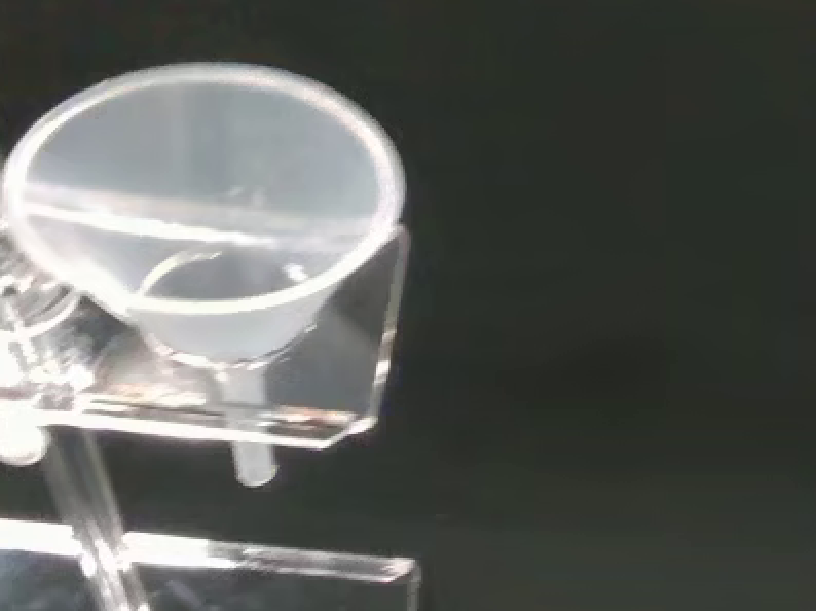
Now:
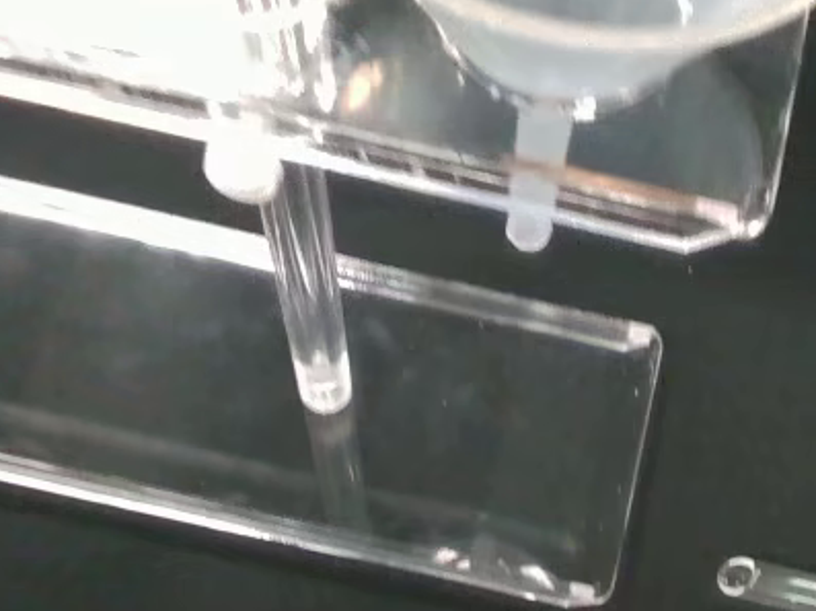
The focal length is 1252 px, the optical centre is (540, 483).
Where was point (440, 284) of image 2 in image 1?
[230, 547]
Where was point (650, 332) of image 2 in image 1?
[410, 563]
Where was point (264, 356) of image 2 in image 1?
out of view
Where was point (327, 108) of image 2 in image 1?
[75, 386]
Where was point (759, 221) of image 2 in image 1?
[380, 424]
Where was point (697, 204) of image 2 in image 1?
[331, 416]
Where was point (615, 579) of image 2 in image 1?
out of view
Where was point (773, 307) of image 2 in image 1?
[509, 534]
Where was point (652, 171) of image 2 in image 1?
[304, 401]
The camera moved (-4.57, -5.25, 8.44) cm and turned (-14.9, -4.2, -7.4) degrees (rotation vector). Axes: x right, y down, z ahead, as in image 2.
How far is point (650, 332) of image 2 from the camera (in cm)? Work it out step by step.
Same point in image 1: (410, 563)
Lens distortion: small
Without the rotation = (410, 563) rotated by (14.9, 4.2, 7.4) degrees = (513, 223)
Disparity in x = 513 - 650 = -137 px
Pixels from centre = 513 - 540 = -27 px
Depth = (focal length × move right - pixels from centre × move ahead) / disparity = (1252 × (-4.57) - (-27) × 8.44) / (-137) = (-5721.64 - (-227.88)) / (-137) = -5493.76 / (-137) = 40.1 cm
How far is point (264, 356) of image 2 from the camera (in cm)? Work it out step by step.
Same point in image 1: out of view, so can't triangulate
Depth ≈ 39.0 cm
